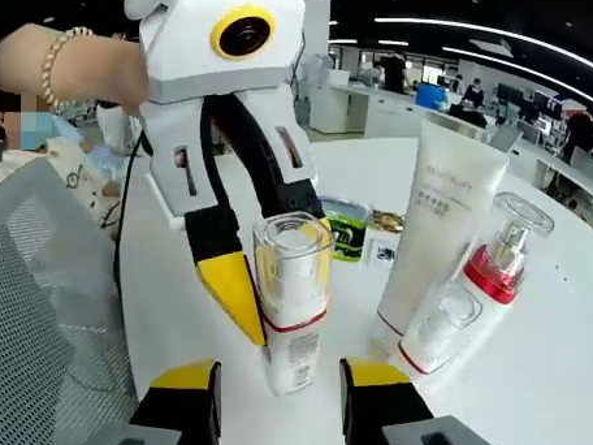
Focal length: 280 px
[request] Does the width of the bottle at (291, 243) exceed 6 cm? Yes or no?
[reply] no
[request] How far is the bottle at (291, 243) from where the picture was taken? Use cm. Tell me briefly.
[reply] It's 10.3 cm away.
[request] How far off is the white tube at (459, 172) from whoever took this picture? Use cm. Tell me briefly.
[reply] Roughly 13.1 cm from the viewpoint.
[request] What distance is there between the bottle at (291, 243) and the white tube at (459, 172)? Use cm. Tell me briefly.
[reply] Around 11.0 cm.
